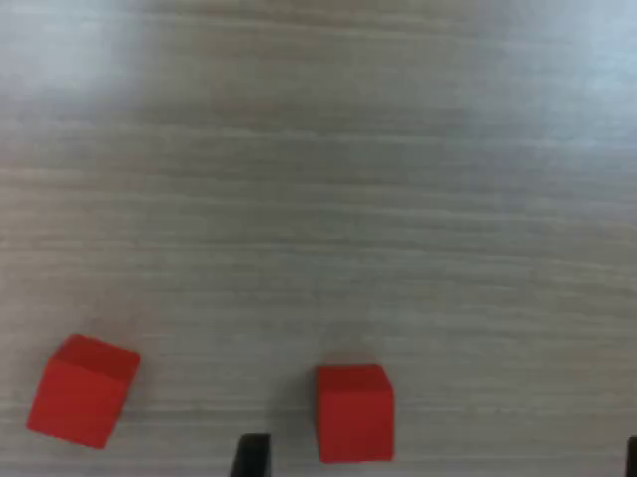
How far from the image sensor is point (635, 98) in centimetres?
22.6

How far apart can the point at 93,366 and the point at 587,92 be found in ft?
0.648

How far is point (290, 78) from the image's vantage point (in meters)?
0.213

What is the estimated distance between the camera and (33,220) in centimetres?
21.2

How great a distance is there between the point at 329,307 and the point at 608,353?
0.364 feet

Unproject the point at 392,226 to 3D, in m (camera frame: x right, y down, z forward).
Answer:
(0.028, -0.005, 0.224)

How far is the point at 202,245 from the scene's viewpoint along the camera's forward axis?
0.717 ft

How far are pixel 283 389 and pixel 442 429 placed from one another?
64mm

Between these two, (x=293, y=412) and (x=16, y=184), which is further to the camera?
(x=293, y=412)

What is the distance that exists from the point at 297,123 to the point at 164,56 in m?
0.050

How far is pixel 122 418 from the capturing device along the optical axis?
225 millimetres

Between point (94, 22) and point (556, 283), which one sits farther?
point (556, 283)

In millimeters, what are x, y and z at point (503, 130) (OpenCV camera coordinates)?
(68, -40, 223)

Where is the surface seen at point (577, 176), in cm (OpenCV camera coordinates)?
(9.7, -2.4, 22.8)

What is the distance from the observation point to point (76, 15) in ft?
0.670

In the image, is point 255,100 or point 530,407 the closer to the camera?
point 255,100

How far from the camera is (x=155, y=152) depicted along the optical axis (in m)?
0.213

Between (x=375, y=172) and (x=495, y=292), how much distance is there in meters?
0.065

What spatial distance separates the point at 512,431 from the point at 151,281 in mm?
150

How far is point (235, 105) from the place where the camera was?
8.38 inches

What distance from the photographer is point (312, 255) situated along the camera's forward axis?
223 mm
